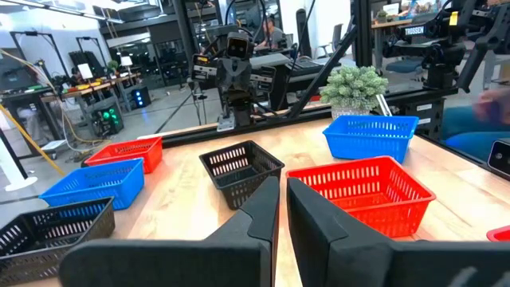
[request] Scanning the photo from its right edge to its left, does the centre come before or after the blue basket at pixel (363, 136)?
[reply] after
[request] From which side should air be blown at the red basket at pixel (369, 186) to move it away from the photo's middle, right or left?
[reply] left
